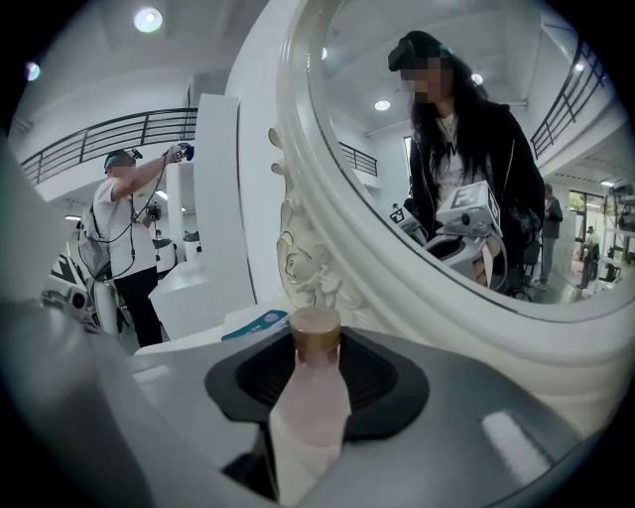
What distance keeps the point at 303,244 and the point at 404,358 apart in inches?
6.44

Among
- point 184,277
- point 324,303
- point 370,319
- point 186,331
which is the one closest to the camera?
point 370,319

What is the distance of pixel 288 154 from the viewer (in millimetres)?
175

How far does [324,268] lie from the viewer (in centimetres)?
17.6

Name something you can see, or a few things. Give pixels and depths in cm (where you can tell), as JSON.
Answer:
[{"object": "bottle", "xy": [313, 398]}, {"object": "brown cap", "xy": [315, 333], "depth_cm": 9.1}]

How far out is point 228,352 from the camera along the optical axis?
0.061 metres

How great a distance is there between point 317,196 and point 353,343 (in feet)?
0.431

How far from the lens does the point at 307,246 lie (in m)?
0.190

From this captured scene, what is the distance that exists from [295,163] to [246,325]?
25.2cm

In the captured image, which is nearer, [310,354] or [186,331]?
[310,354]

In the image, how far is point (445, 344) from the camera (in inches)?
2.85

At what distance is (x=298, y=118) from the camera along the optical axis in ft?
0.503

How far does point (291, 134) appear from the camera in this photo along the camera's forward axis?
0.162 m

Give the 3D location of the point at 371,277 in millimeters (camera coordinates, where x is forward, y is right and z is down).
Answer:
(114, 42, 19)

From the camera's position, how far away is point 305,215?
0.597 feet

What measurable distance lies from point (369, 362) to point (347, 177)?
16.0 centimetres

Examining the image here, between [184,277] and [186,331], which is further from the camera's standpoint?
[184,277]

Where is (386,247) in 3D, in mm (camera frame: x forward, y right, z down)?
(109, 53, -4)
